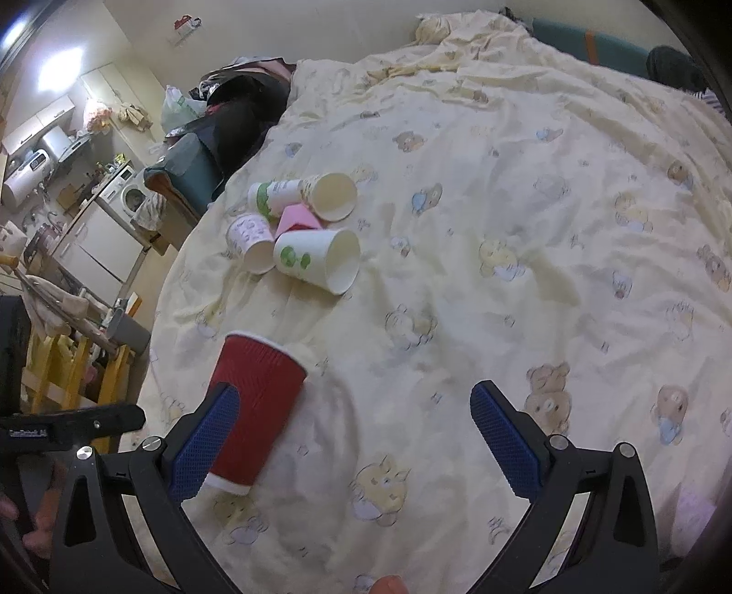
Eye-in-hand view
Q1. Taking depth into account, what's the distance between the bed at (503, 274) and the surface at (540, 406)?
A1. 13.3 cm

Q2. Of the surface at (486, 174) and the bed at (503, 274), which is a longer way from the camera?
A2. the surface at (486, 174)

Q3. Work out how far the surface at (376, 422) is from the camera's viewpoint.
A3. 21.9 cm

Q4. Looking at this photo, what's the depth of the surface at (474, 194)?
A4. 31.1 cm

